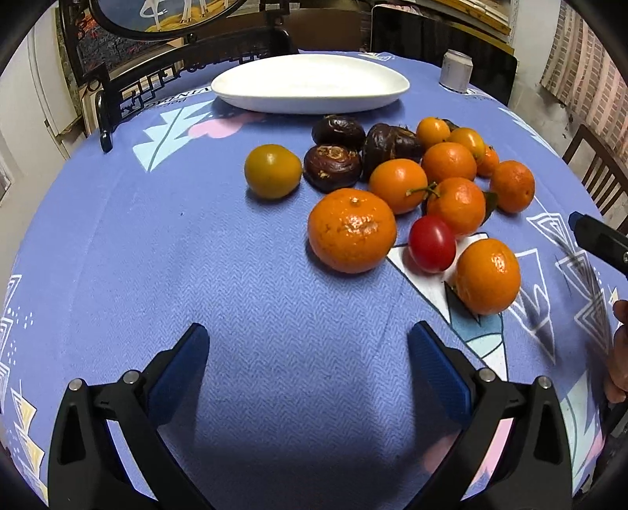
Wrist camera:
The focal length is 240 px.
Relative to the camera, the surface at (442,155) is deeper than the surface at (382,373) by 4.0 cm.
The Euclidean distance from the surface at (382,373) to the surface at (207,194) measures 16.2 cm.
Of the surface at (462,332) and the surface at (272,105), the one farther from the camera is the surface at (272,105).
